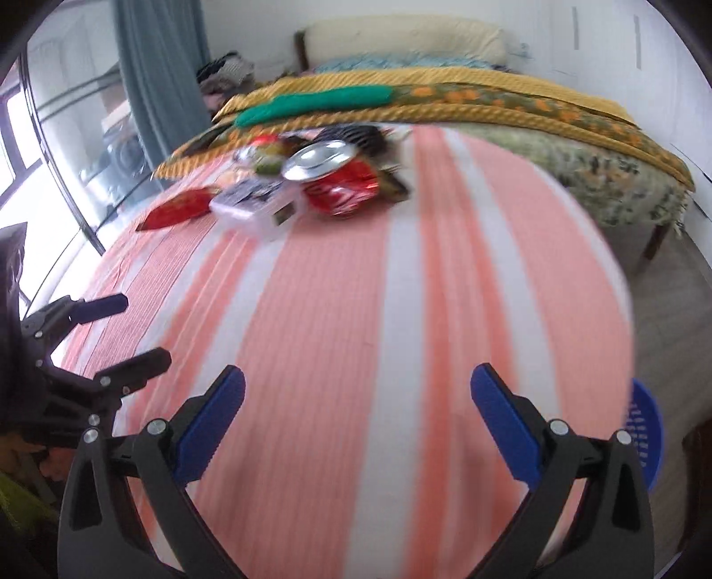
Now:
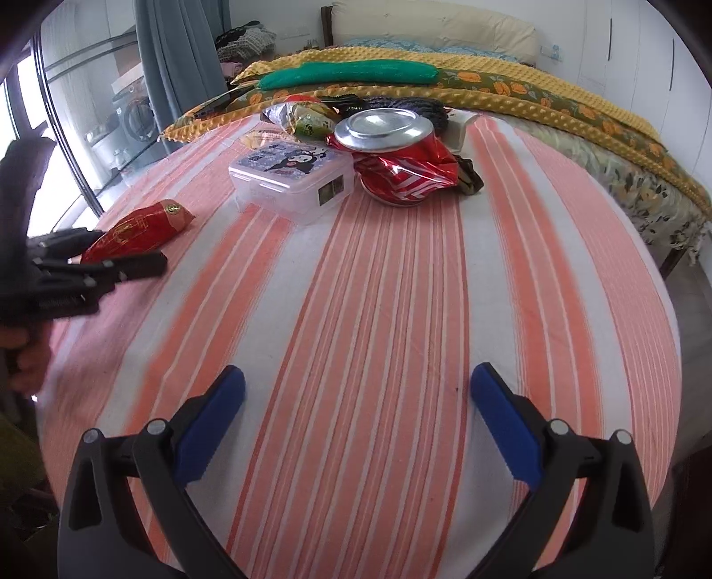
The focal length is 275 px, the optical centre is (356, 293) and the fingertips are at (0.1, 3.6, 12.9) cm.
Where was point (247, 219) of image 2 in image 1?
[226, 243]
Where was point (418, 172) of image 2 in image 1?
[348, 190]
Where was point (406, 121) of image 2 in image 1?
[334, 151]
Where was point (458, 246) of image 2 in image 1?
[382, 248]
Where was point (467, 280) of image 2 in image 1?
[386, 277]
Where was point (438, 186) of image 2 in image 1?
[363, 199]
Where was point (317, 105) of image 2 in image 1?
[273, 145]
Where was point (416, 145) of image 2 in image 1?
[341, 170]
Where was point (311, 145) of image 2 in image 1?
[271, 179]
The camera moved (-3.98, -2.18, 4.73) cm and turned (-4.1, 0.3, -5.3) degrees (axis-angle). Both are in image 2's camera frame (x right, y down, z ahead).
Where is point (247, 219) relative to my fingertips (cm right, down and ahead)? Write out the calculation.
In image 1: (226, 243)
Lens distortion: too large to triangulate
Depth ≈ 19.2 cm
Right of the camera ≈ -8.3 cm
Down from the camera ≈ -5.6 cm
From the fingertips = (right, down, depth) − fingertips = (-8.3, -5.6, 19.2) − (0.1, 3.6, 12.9) = (-8.4, -9.2, 6.3) cm
Between the fingers? no
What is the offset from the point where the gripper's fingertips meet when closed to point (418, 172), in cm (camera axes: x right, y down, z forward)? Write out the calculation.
In image 1: (348, 190)
Lens distortion: too large to triangulate
Depth ≈ 16.3 cm
Right of the camera ≈ 4.0 cm
Down from the camera ≈ -7.9 cm
From the fingertips = (right, down, depth) − fingertips = (4.0, -7.9, 16.3) − (0.1, 3.6, 12.9) = (3.9, -11.5, 3.4) cm
Between the fingers? no
